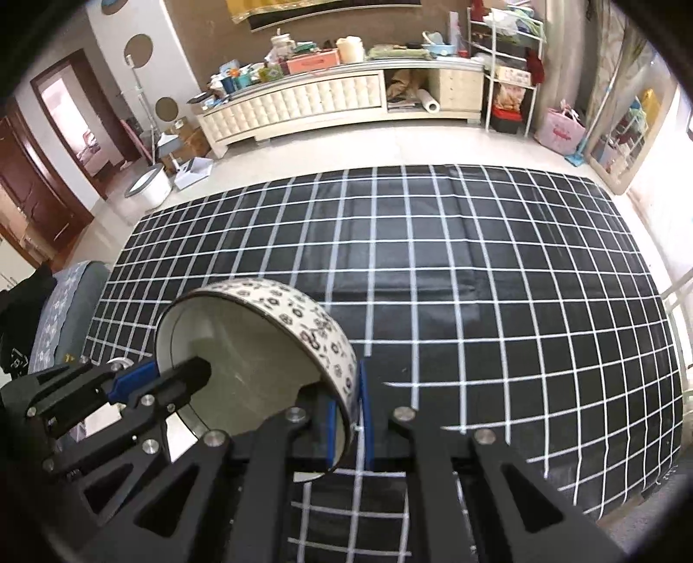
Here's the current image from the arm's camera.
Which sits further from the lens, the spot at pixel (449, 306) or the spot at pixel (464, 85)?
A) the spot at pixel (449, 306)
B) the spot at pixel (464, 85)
B
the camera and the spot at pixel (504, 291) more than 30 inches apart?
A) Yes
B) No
B
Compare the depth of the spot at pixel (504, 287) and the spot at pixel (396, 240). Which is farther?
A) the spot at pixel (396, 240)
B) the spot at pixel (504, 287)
A
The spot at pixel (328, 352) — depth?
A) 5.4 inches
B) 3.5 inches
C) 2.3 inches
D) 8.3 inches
B
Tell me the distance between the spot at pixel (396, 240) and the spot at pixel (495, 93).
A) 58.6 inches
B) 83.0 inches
A
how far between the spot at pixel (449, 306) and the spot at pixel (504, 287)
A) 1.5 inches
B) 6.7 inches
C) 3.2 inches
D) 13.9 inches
C
